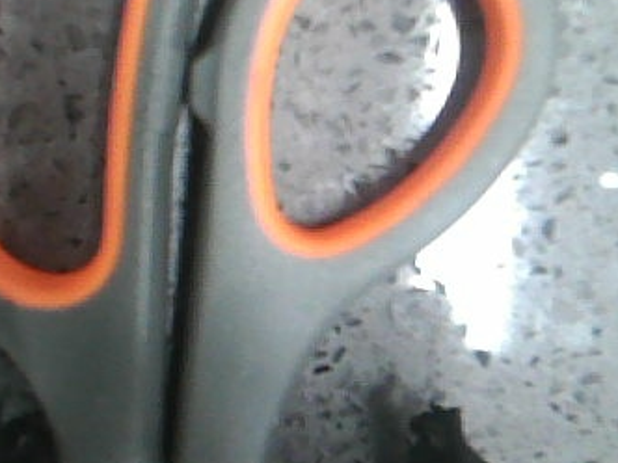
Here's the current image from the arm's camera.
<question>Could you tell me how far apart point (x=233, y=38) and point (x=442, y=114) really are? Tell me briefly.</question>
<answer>I'd say 1.2 inches.</answer>
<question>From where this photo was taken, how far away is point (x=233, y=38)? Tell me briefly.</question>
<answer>It's about 4.4 inches away.</answer>
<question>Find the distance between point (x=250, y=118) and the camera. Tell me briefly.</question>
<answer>4.4 inches, roughly.</answer>
